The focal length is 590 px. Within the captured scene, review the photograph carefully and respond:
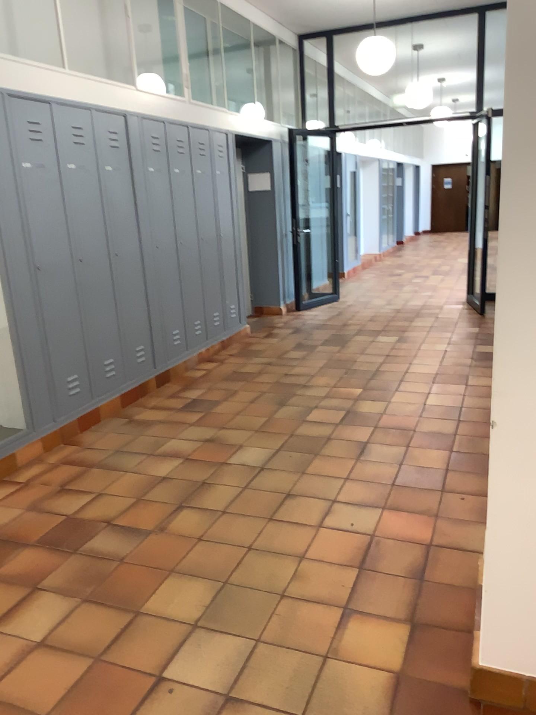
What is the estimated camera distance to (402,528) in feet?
8.87

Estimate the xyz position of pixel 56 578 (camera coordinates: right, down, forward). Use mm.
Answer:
(-882, 954, 2479)

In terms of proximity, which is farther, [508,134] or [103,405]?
[103,405]

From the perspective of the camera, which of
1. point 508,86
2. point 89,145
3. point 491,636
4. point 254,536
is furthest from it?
point 89,145

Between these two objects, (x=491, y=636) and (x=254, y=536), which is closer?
(x=491, y=636)

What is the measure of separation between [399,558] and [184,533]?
0.98m

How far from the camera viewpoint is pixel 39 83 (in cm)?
365

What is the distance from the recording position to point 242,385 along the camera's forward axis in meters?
4.85

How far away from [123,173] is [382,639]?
3.68 m

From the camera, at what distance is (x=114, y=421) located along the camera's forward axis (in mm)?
4203

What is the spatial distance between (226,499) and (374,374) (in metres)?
2.22

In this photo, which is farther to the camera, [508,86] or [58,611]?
[58,611]

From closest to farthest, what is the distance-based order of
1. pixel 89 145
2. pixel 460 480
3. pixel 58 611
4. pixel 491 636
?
pixel 491 636, pixel 58 611, pixel 460 480, pixel 89 145

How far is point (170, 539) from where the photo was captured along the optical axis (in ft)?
8.91

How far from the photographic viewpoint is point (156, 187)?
488 cm

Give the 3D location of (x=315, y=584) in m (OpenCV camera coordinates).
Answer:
(0.19, 0.93, 2.35)

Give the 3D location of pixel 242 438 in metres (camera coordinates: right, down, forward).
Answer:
(-0.15, 0.57, 3.81)

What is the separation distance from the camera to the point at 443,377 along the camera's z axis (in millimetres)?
4691

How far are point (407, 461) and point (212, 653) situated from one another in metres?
1.72

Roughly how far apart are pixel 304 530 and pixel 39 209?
2.52m

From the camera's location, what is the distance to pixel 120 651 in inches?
81.0

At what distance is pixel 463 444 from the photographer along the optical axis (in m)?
3.54

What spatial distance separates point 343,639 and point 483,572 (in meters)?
0.63
